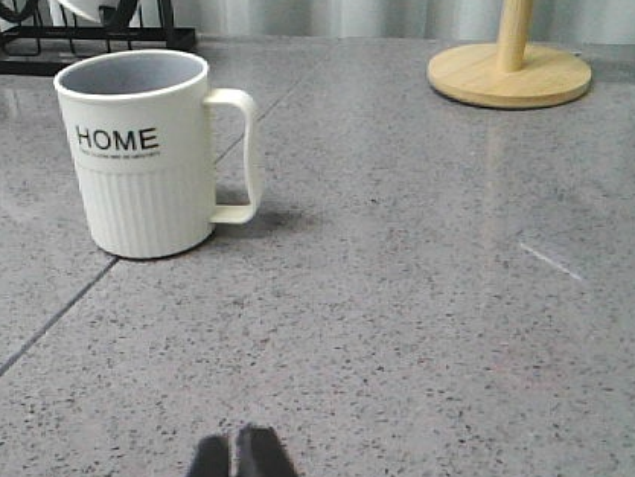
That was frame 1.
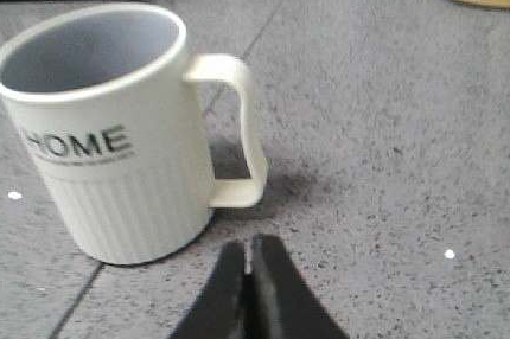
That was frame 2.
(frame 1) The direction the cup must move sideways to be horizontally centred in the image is right.
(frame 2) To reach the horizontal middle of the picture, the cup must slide right.
